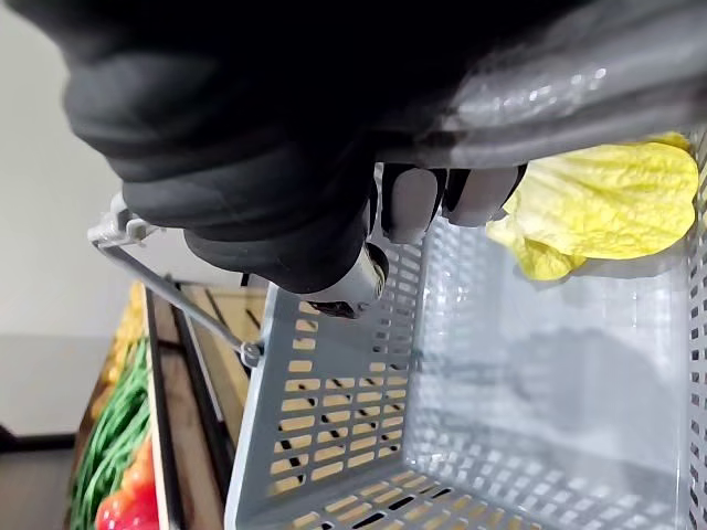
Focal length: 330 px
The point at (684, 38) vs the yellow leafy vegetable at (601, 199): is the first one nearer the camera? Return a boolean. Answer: true
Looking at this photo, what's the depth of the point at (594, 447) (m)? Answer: 0.240 metres
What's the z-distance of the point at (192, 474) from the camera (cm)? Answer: 45.0 centimetres
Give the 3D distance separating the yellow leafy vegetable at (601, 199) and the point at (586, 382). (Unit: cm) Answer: 13.5 centimetres
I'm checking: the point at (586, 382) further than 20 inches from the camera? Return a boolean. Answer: false
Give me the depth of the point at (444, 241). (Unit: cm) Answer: 34.4 centimetres
